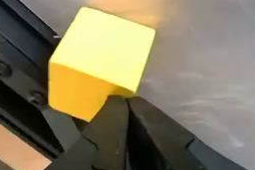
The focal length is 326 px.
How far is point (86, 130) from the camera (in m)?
0.08
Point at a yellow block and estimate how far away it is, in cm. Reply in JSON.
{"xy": [101, 60], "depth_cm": 11.0}
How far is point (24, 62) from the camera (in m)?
0.14
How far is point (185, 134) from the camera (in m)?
0.07
